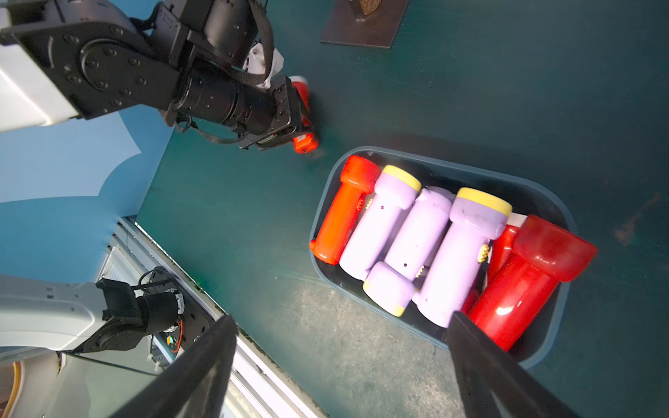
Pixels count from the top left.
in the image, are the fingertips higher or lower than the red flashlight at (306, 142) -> Lower
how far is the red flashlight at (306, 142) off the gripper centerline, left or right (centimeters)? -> 4.6 centimeters left
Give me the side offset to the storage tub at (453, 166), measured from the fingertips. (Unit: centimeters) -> 12.3 centimeters right
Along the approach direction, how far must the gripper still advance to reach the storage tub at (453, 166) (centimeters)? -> Around 17.3 centimeters
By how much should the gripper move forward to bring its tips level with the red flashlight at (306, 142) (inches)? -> Around 12.3 inches
